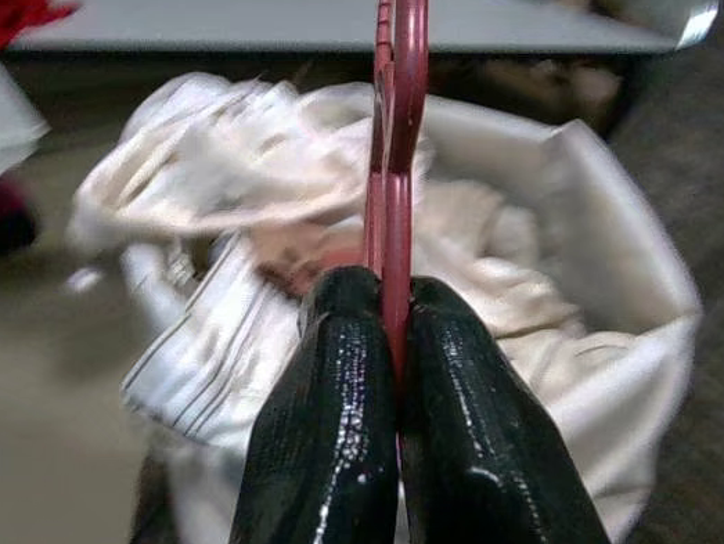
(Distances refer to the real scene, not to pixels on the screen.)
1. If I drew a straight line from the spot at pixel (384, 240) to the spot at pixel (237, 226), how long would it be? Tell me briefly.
I get 283 mm.
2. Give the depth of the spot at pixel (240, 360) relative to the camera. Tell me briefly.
Estimated at 236 mm.
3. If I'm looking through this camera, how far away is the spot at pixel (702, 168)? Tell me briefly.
516 mm from the camera.
